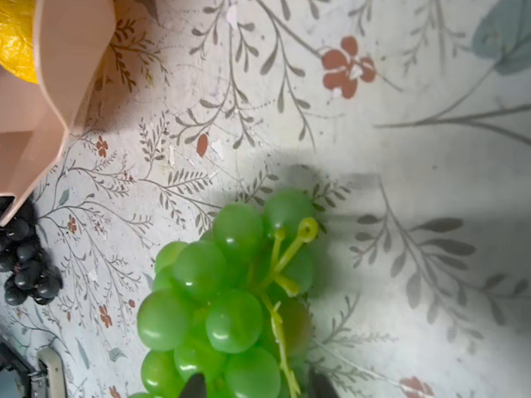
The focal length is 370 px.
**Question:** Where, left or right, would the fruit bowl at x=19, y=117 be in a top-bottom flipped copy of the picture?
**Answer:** left

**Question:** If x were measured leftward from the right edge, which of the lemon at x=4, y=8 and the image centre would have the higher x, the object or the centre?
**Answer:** the object

